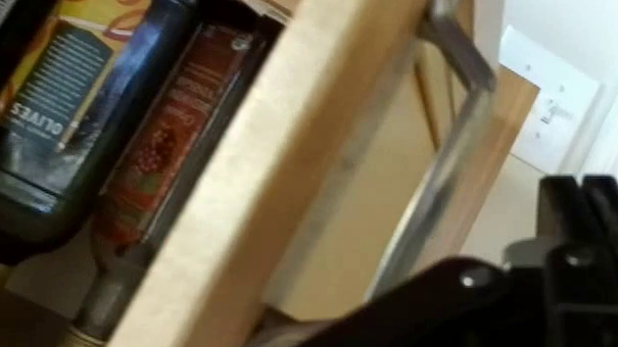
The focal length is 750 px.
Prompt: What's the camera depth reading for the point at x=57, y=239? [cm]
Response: 50.8

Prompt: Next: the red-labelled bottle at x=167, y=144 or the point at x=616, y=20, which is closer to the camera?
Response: red-labelled bottle at x=167, y=144

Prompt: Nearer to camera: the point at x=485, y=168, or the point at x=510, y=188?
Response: point at x=485, y=168

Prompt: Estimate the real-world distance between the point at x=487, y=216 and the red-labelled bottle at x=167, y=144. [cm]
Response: 40.3

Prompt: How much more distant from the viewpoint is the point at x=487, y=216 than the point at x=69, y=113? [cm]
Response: 30.5

